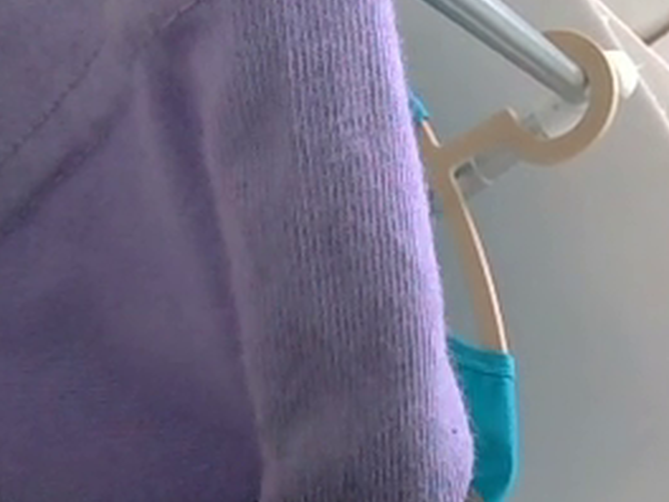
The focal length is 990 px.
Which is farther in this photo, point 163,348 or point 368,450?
point 163,348

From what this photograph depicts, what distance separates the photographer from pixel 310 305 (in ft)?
0.323

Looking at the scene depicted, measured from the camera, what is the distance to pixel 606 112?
1.899 ft

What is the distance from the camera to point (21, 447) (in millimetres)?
145

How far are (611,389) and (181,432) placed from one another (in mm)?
646

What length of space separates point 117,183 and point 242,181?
0.038m

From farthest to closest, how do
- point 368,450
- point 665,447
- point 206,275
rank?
point 665,447, point 206,275, point 368,450

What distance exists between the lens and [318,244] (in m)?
0.099

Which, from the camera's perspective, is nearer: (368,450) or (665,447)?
(368,450)

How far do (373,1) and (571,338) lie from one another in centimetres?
67.9

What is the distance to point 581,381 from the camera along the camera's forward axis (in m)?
0.748

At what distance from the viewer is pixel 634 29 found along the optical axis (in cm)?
139.1

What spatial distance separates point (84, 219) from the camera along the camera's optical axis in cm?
14.0

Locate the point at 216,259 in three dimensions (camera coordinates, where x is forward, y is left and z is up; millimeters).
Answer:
(121, 14, -1)

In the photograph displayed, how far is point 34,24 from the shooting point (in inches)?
5.37

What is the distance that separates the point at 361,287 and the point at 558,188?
0.685 meters

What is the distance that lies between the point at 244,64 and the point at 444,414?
4.0 cm

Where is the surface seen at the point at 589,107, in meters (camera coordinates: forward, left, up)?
(0.585, -0.149, 0.083)

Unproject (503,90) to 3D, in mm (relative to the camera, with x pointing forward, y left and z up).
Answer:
(657, -110, 103)

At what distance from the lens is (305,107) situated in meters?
0.100

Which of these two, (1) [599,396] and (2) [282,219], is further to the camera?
(1) [599,396]

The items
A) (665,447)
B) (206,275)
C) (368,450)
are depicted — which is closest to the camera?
(368,450)

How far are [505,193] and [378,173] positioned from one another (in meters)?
0.694
